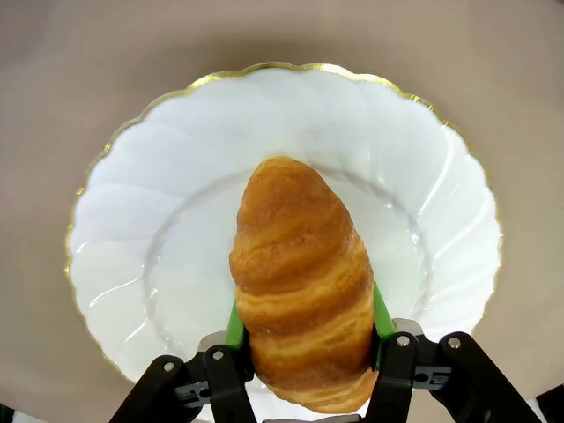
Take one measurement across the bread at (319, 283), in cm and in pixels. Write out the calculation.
Real span ≈ 5.4 cm
Edge pixels: (235, 296), (373, 275)
Span in the image = sqrt((373 - 235)^2 + (296 - 275)^2) = 140 px
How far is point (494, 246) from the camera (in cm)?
13.8
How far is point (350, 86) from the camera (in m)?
0.105
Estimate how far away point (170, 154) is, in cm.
11.4
